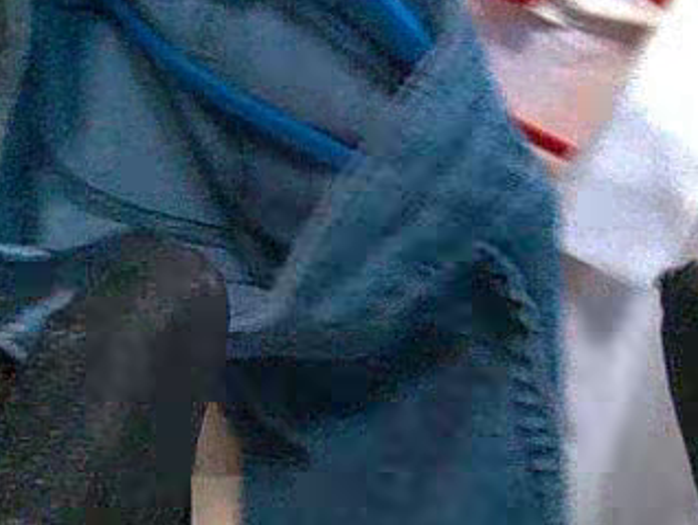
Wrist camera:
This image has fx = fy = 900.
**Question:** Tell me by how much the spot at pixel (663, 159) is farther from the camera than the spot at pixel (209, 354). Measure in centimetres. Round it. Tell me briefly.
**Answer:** by 16 centimetres

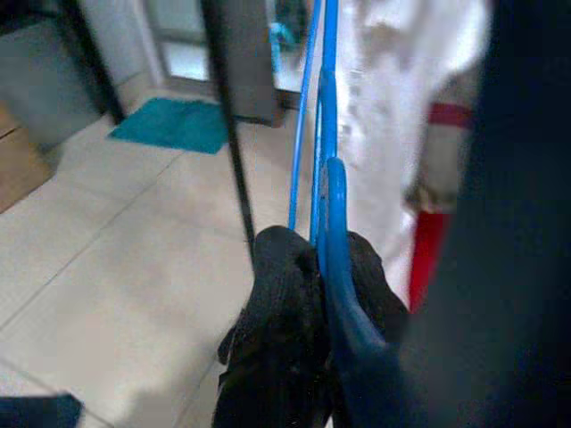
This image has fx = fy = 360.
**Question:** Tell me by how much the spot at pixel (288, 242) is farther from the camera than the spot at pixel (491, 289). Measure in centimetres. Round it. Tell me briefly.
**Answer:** by 4 centimetres

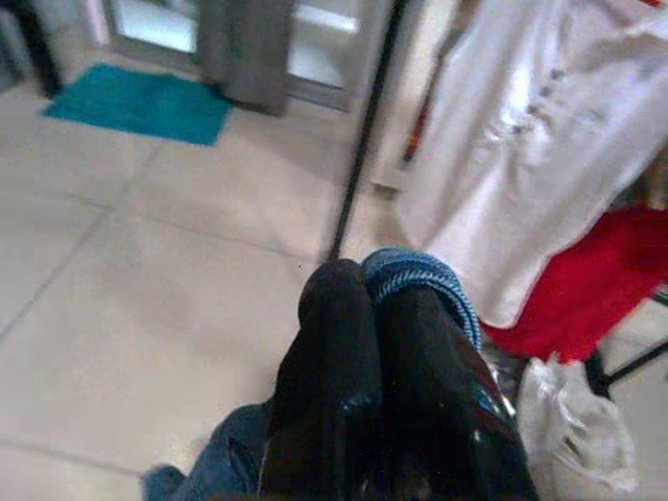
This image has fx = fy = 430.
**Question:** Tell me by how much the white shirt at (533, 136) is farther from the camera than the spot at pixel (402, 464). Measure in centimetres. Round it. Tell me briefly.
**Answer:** by 50 centimetres

